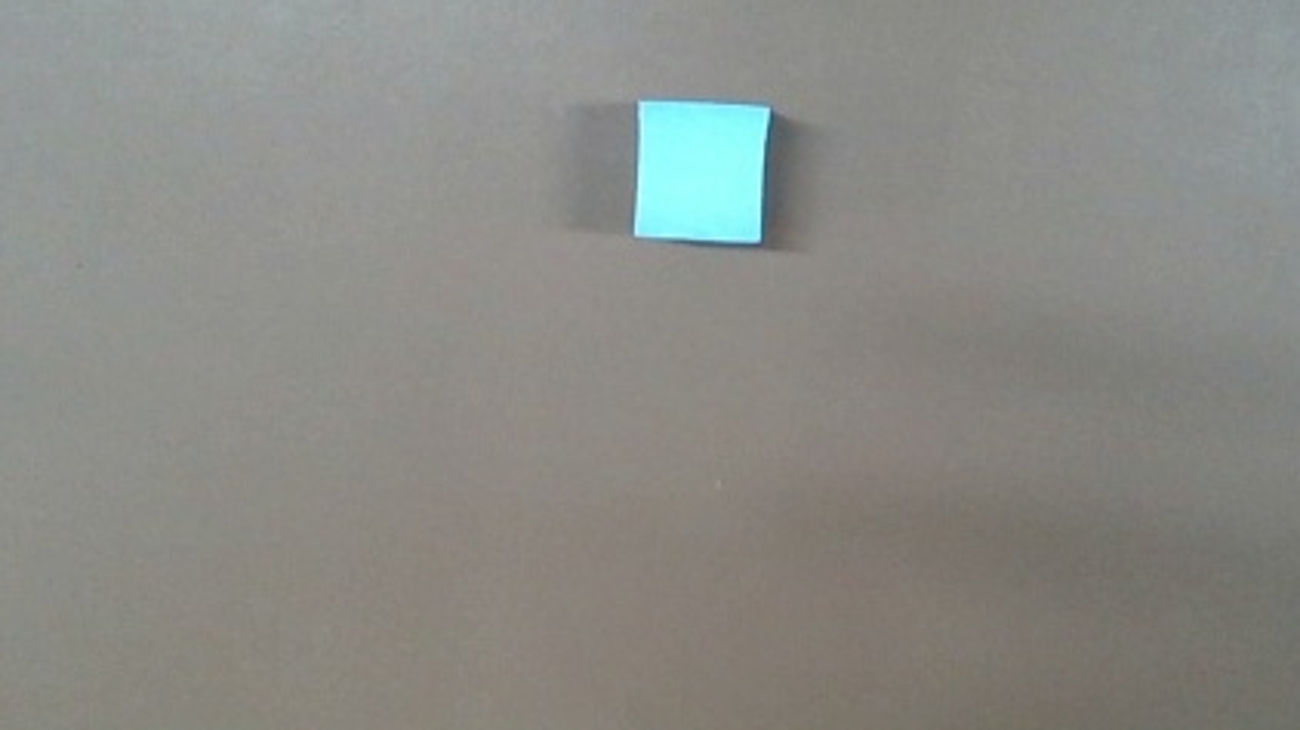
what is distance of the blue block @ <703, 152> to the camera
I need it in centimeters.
About 54.3 cm
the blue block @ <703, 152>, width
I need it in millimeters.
About 56 mm
